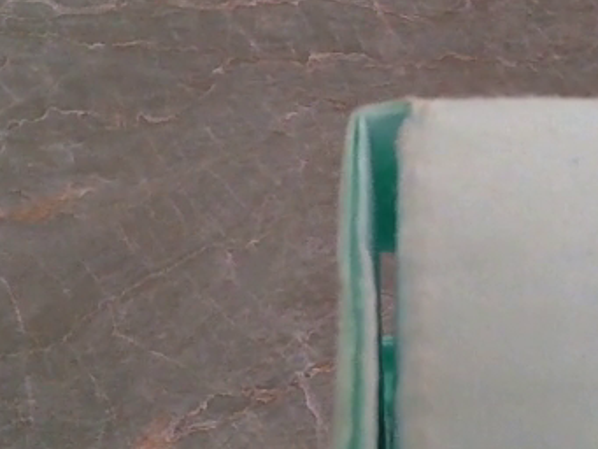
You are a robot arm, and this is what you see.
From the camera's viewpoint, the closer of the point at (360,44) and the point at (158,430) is the point at (158,430).
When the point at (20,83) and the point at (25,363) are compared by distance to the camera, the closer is the point at (25,363).
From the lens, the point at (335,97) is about 35 centimeters away.
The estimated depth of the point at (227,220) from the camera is 29 centimeters.
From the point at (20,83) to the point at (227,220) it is 10 centimeters.
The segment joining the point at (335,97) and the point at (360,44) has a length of 4 centimeters.
